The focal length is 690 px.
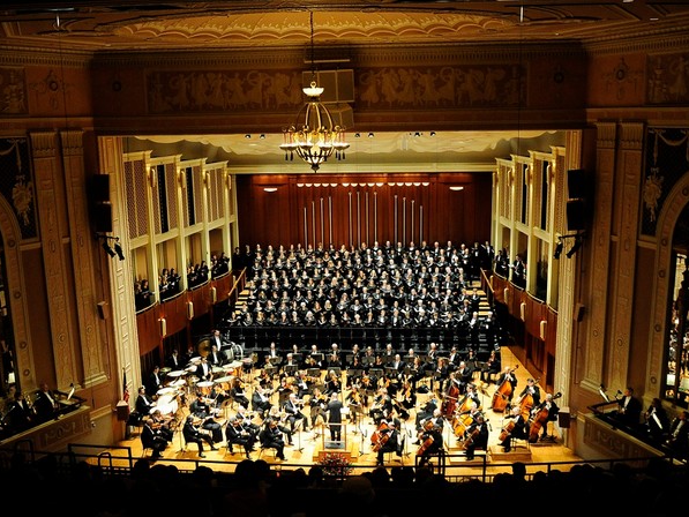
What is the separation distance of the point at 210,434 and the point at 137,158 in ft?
21.0

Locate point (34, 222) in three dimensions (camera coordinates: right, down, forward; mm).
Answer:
(-5007, -587, 11136)

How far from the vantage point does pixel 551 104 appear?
1130 cm

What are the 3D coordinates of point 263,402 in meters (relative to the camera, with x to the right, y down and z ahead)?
(-1.45, 2.57, 12.36)

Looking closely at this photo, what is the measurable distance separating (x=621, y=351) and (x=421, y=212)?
1319 cm

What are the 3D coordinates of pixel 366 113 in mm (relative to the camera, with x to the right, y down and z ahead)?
(366, -2420, 11548)

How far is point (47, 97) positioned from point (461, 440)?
8.81 m

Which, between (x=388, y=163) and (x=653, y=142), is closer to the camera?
(x=653, y=142)

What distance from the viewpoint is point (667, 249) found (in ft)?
33.1

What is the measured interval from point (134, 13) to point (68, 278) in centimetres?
594

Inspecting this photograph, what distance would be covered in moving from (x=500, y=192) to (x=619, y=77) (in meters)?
10.2

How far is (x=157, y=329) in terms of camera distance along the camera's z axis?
15263 mm

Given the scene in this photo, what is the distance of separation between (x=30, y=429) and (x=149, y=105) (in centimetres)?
559

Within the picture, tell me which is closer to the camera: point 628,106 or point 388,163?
point 628,106

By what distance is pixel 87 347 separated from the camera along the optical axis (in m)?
12.1

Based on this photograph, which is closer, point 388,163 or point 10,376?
point 10,376

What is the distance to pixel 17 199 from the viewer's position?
10.9 metres

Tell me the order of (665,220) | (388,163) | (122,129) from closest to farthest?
(665,220), (122,129), (388,163)

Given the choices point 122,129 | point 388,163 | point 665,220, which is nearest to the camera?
point 665,220

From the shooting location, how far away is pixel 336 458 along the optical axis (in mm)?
10797

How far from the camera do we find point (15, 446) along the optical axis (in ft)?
32.3

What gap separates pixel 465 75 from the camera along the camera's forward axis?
11.4m

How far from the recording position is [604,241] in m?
11.2
